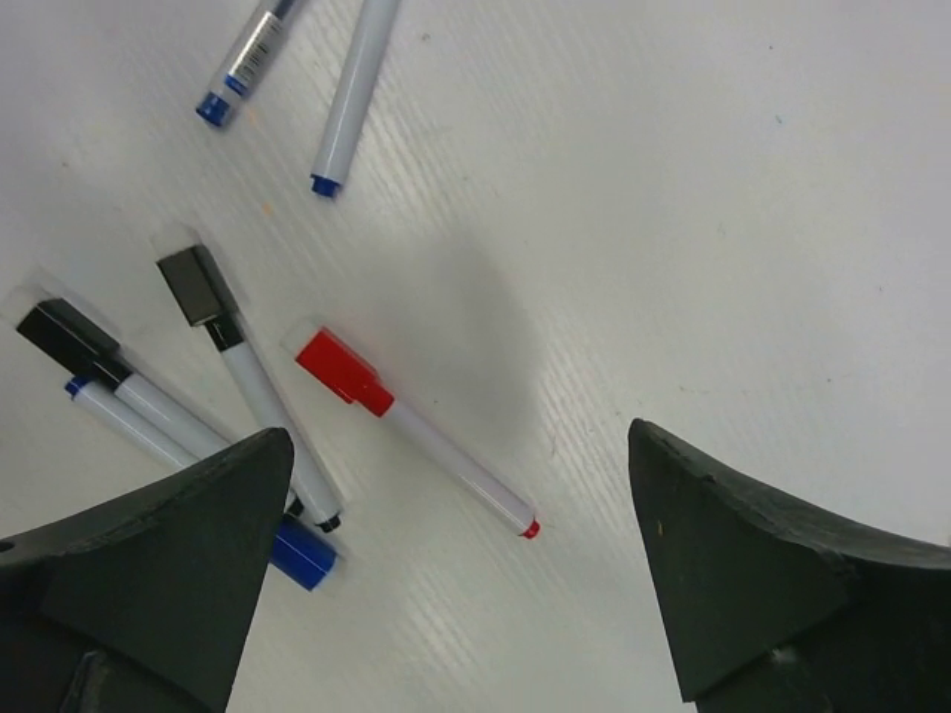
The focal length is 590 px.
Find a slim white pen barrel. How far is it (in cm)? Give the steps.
Location: (513, 511)
Edges: (391, 407), (530, 525)
Apparent size = sqrt((530 - 391)^2 + (525 - 407)^2) = 182 px
True size: about 6.7 cm
Distance from the camera = focal length * true size / apparent size = 590 * 6.7 / 182 = 21.7 cm
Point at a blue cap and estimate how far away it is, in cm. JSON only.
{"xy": [305, 557], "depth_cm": 19.8}
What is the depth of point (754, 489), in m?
0.096
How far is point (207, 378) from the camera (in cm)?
19.6
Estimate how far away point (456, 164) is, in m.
0.192
